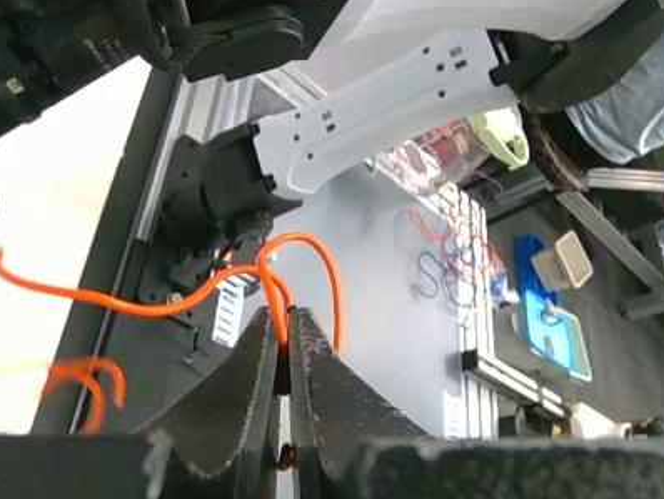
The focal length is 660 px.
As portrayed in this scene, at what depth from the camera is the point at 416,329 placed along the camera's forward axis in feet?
2.826

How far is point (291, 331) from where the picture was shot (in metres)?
0.125

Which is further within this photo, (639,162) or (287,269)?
(639,162)

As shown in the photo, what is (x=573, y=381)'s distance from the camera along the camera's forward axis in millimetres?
2935

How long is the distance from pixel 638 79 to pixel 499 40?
154.5cm

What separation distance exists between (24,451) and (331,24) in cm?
28.2

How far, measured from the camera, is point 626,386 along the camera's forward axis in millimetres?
3523

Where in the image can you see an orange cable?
(277,277)

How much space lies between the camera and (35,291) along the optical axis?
50.4 cm

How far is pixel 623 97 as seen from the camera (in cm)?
183.6

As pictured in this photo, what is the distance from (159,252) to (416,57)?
0.289 m

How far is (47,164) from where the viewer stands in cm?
55.0

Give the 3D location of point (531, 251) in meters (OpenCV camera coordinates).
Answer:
(0.905, 0.006, 3.041)

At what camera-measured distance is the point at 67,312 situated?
51.7 cm

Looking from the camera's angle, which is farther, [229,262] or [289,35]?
[229,262]

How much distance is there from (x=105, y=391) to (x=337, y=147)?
0.267 meters

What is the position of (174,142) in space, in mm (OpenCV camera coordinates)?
(-163, -110, 665)
